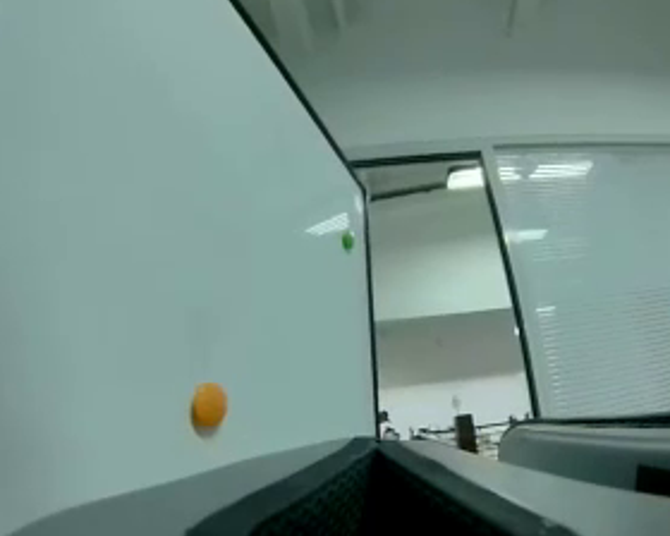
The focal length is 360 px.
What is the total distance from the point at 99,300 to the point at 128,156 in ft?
0.300

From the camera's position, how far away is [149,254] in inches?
8.43

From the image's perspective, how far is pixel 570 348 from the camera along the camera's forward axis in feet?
3.576

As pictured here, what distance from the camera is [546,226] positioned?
126.5 centimetres

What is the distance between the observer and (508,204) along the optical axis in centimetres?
132.4

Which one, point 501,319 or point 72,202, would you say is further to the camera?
point 501,319

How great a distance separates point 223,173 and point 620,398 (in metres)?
1.396

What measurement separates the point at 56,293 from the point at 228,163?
18.7 centimetres

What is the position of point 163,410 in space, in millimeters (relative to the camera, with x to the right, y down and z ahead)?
(-103, 85, 200)

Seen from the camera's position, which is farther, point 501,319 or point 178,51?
point 501,319

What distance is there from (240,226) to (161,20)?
7.16 inches

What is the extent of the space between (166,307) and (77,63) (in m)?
0.158

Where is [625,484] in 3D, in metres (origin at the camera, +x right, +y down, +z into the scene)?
(0.071, 0.055, 0.066)

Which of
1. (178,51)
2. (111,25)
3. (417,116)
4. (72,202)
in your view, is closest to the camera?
(72,202)

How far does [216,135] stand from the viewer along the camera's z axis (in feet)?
0.970

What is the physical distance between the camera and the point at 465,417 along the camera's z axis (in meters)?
2.733

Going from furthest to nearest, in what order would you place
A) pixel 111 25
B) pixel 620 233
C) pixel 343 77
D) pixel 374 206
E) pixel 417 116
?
pixel 374 206 > pixel 343 77 > pixel 417 116 > pixel 620 233 > pixel 111 25

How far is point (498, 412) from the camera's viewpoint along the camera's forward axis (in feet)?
8.960

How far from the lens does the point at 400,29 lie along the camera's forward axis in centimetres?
180.1

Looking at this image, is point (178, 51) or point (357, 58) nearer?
point (178, 51)

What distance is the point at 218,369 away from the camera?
0.827ft

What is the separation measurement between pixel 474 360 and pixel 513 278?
193.0 centimetres

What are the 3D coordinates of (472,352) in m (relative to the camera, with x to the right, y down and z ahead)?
(1.179, 0.741, 2.932)
